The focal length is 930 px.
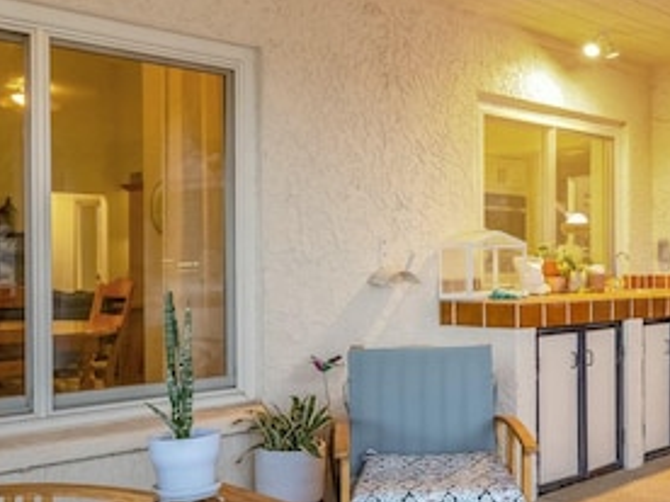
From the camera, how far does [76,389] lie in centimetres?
366

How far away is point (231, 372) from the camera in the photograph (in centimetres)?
404

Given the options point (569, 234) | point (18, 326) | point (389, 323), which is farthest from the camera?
point (569, 234)

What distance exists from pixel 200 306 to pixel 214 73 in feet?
3.25

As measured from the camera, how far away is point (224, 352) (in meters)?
4.05

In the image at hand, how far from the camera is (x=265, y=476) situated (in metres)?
3.73

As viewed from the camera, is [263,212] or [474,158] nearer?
[263,212]

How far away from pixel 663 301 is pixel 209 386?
2.71 meters

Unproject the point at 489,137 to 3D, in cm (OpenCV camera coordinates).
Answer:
(88, -64, 522)

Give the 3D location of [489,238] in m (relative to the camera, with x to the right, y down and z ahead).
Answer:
(0.79, -0.06, 4.69)

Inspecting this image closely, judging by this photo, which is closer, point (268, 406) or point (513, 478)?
point (513, 478)

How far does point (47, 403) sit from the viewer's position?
140 inches

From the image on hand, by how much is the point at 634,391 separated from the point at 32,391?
10.3 ft

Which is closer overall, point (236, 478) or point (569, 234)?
point (236, 478)

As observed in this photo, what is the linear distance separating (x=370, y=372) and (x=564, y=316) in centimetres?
144

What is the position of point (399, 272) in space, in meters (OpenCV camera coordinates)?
(0.31, 0.11, 4.45)

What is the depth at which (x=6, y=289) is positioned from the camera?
3.50 meters

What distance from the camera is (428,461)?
3253 millimetres

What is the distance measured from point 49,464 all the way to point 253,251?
1208 mm

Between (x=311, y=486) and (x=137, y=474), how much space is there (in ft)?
2.22

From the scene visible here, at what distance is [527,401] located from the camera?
14.5 feet

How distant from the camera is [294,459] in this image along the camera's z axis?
12.2 feet

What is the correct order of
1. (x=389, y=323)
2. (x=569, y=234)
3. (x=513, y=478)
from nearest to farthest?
(x=513, y=478) → (x=389, y=323) → (x=569, y=234)
